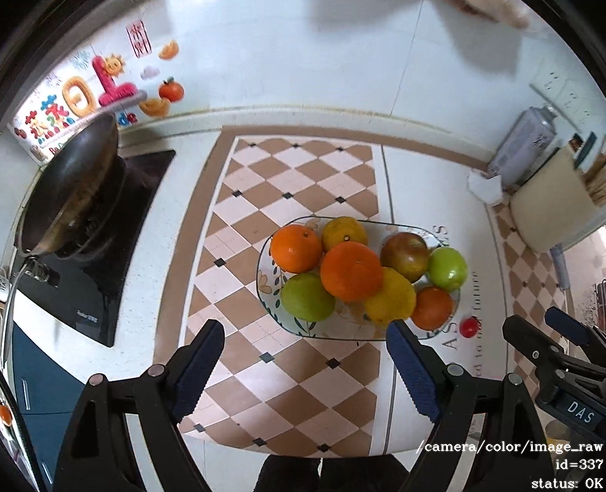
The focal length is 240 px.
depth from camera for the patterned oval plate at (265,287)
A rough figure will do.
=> about 11 inches
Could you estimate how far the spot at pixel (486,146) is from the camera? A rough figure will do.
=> about 15 inches
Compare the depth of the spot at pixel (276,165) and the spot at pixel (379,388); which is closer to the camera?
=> the spot at pixel (379,388)
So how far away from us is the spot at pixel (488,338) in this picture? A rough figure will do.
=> about 10 inches
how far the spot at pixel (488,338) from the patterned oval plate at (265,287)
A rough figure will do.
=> about 14 inches
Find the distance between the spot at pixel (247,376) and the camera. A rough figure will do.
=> about 10 inches
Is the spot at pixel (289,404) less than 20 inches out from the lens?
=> yep
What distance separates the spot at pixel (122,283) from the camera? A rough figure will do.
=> about 12 inches
